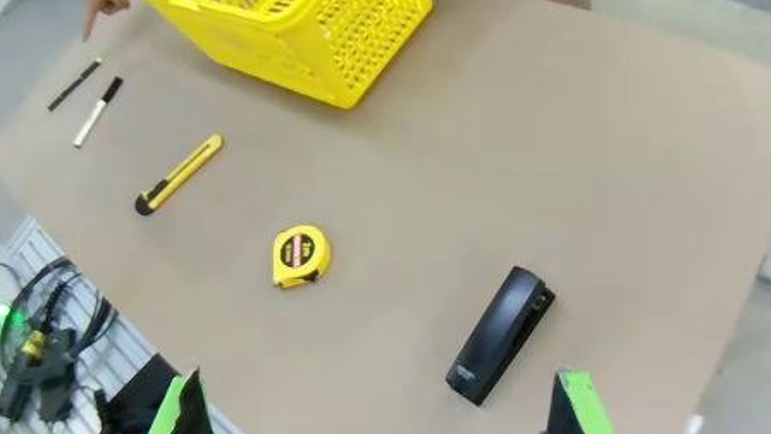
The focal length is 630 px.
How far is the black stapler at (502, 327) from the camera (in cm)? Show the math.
Actual size ≈ 11.2 cm
Edges: (458, 391), (537, 278)
Size in the image = √((537 − 458)² + (391 − 278)²) = 138 px
Depth = focal length × actual size ÷ size in the image = 630 × 11.2 ÷ 138 = 51.1 cm
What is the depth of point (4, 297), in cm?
96.6
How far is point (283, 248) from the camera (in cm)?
64.1
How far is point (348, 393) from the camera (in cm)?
55.4
